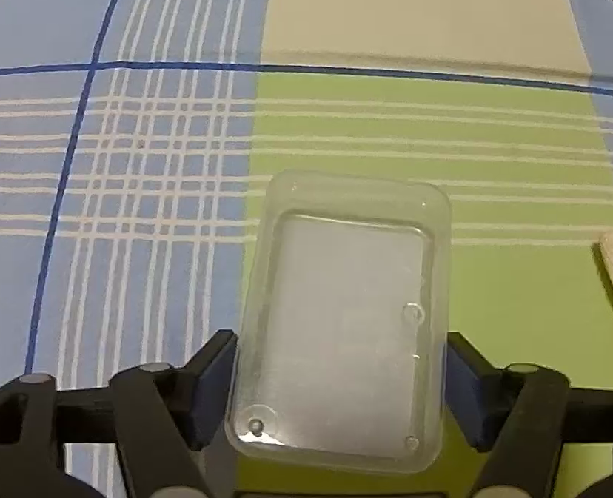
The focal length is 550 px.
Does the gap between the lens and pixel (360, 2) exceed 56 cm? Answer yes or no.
No.

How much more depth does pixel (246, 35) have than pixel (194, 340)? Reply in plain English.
Taking pixel (194, 340) as the reference, pixel (246, 35) is farther away by 4.5 cm.

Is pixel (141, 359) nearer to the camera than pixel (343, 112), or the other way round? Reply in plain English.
Of pixel (343, 112) and pixel (141, 359), nearest the camera position is pixel (141, 359).

